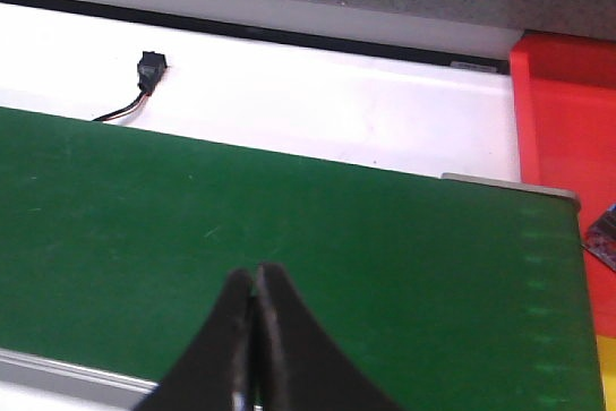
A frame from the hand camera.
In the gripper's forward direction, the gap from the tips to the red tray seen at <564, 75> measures 36.6 cm.
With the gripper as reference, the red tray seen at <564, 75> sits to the right.
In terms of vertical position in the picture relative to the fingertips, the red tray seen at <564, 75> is further up.
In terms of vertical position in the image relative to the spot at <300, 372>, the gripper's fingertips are further up.
